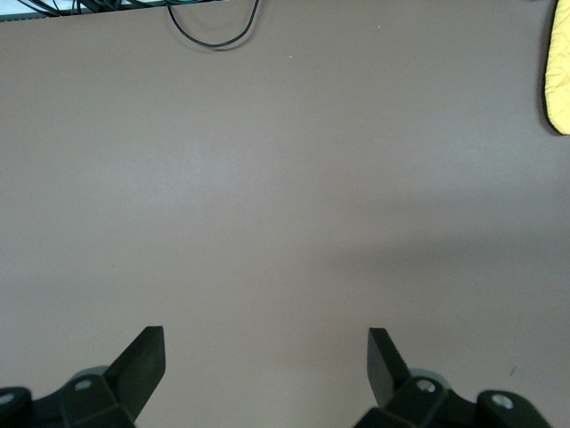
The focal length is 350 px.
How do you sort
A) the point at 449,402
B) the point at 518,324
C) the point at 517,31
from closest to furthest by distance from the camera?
the point at 449,402 → the point at 517,31 → the point at 518,324

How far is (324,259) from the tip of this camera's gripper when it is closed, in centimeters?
45.6

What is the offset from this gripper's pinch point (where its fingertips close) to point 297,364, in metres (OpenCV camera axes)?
(0.027, 0.207, 0.470)

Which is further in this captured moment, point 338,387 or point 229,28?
point 338,387

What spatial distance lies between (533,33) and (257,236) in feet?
1.881

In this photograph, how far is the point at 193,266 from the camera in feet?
2.057

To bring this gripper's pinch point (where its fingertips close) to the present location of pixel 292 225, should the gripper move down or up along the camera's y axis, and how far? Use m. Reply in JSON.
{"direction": "up", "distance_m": 0.049}

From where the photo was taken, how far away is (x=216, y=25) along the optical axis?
1.933 feet

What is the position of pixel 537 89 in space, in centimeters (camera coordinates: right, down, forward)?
(41.9, -21.5, 57.5)

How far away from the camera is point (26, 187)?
2.058ft

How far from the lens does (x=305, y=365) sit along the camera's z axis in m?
0.634

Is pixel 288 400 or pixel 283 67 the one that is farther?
pixel 288 400

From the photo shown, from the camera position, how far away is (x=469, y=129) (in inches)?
23.03

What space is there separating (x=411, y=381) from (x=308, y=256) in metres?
0.505

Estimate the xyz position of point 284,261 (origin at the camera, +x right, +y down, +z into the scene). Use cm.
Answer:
(-0.6, 7.8, 61.8)

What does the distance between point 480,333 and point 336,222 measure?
32.8cm

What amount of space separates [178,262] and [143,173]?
0.563 ft

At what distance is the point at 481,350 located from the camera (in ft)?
2.023

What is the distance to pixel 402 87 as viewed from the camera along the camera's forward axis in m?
0.584

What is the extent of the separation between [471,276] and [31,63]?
2.838 ft

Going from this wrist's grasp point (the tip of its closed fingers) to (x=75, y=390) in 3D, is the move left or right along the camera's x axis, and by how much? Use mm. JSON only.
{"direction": "left", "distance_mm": 53}

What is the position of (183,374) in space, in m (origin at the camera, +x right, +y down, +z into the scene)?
(-0.196, 0.295, 0.648)

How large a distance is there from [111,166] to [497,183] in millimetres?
679

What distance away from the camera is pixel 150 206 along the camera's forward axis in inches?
24.44

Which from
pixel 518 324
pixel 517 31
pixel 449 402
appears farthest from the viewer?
pixel 518 324

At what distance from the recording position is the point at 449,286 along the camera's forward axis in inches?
23.95

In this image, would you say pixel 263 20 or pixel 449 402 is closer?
pixel 449 402
